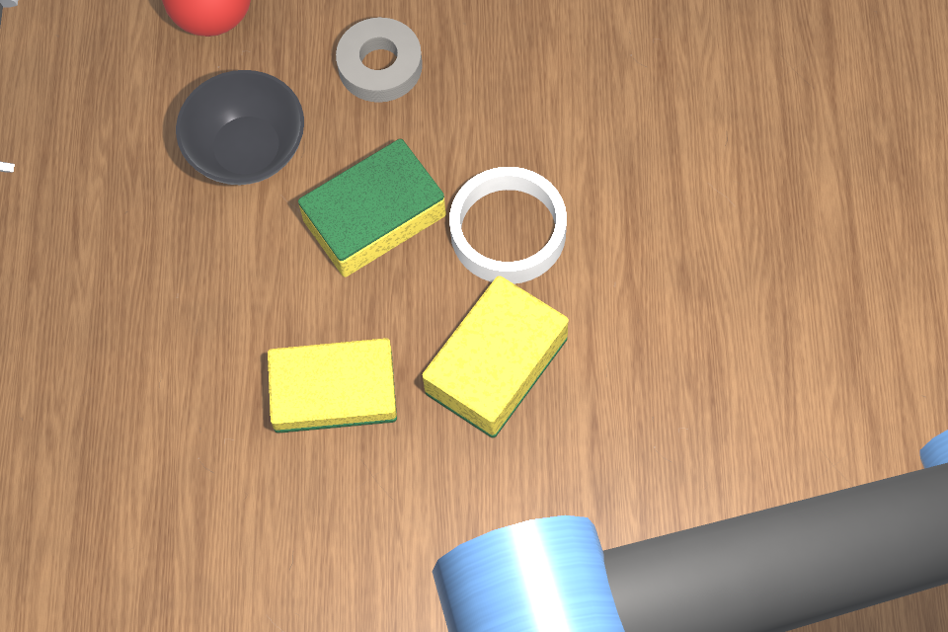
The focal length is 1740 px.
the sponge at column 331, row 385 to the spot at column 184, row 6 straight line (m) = 0.3
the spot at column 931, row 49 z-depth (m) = 1.5
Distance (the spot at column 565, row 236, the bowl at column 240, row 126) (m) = 0.3
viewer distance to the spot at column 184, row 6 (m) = 1.4
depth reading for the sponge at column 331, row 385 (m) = 1.3
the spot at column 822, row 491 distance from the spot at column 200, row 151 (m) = 0.6
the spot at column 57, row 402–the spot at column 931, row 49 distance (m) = 0.8
